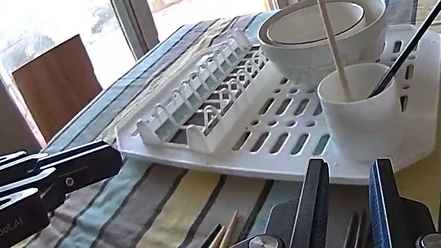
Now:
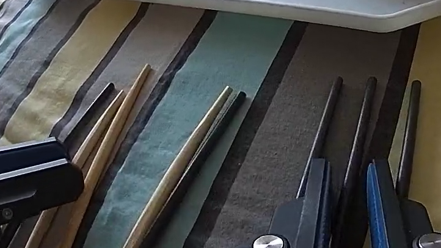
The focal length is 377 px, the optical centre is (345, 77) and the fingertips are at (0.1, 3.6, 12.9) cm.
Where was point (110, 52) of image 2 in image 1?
[208, 204]
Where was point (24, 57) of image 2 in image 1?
[134, 205]
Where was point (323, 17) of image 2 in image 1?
[337, 181]
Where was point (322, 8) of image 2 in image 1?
[335, 176]
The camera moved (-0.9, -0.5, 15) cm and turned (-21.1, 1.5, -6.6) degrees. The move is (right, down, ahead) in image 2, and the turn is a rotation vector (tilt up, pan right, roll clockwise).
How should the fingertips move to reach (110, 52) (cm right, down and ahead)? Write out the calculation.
Same point in image 1: (208, 204)
Lens distortion: too large to triangulate
Depth ≈ 18.2 cm
Right of the camera ≈ -13.2 cm
Down from the camera ≈ -1.4 cm
From the fingertips = (right, down, depth) - fingertips = (-13.2, -1.4, 18.2) - (0.1, 3.6, 12.9) = (-13.3, -5.0, 5.3) cm
Would closing now pinch that exact spot? no
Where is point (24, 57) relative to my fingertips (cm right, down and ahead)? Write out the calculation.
Same point in image 1: (134, 205)
Lens distortion: too large to triangulate
Depth ≈ 18.9 cm
Right of the camera ≈ -22.2 cm
Down from the camera ≈ -1.4 cm
From the fingertips = (right, down, depth) - fingertips = (-22.2, -1.4, 18.9) - (0.1, 3.6, 12.9) = (-22.3, -5.0, 6.0) cm
Would closing now pinch that exact spot? no
